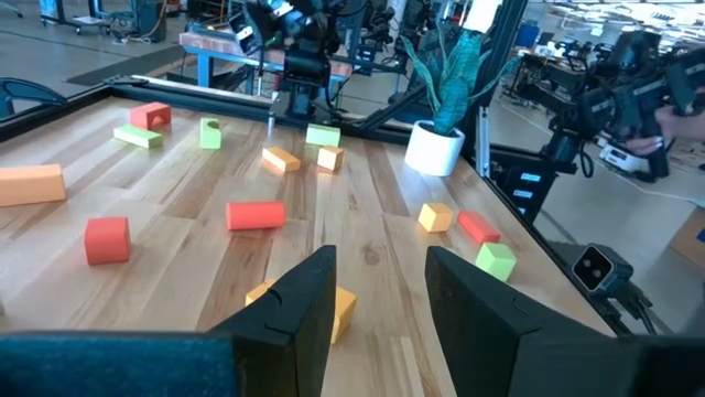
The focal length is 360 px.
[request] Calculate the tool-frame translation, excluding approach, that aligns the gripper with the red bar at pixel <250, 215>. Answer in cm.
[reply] 12.5 cm left, 9.2 cm down
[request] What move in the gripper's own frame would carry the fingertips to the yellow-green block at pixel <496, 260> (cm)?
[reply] 14.7 cm right, 14.2 cm down, 25.5 cm forward
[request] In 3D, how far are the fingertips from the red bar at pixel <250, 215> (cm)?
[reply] approx. 30.7 cm
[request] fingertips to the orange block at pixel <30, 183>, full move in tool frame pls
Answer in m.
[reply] 0.338 m left, 0.049 m down, 0.242 m forward
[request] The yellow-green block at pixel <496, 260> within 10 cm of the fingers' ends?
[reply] no
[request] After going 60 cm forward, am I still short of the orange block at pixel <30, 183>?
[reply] no
